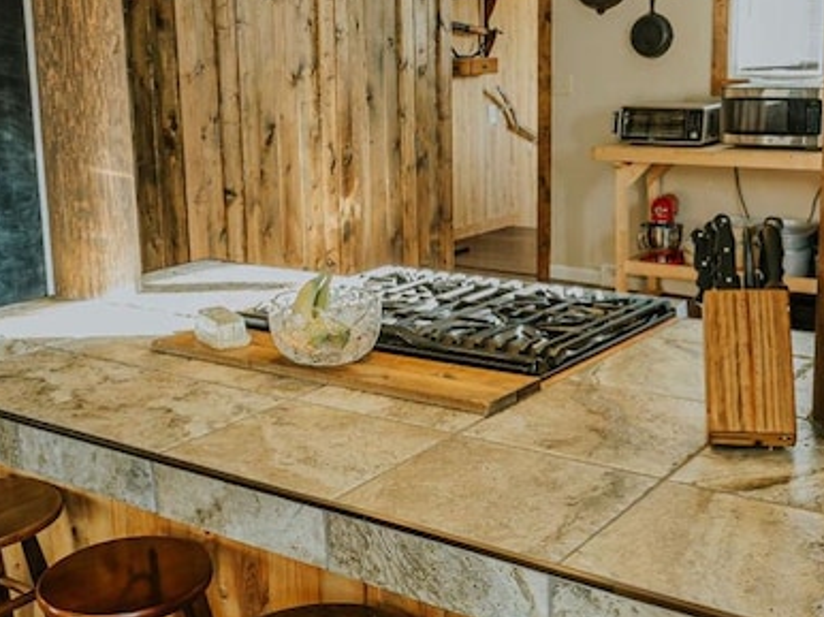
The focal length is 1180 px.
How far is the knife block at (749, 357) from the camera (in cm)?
181.5
